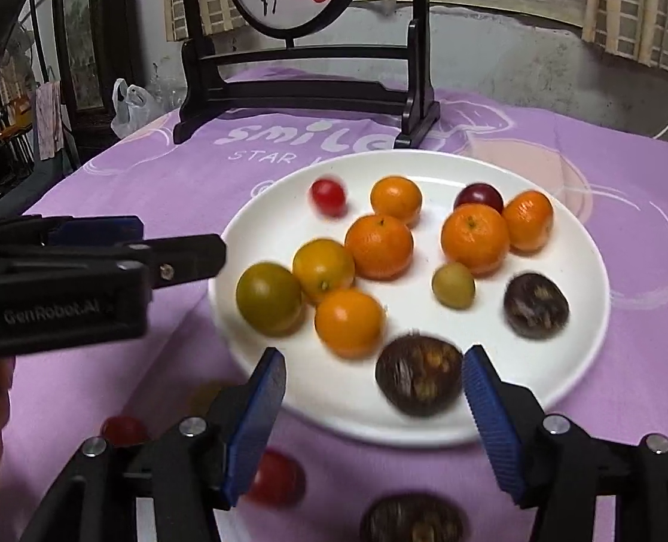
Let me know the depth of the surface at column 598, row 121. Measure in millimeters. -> Roughly 751 millimeters
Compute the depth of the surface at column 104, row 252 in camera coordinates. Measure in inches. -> Roughly 3.6 inches
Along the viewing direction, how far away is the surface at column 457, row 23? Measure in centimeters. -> Roughly 77.4 centimeters
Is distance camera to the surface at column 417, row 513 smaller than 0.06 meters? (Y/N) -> N
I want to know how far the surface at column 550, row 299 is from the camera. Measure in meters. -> Roughly 0.184 meters
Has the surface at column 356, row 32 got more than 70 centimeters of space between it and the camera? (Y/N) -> Y
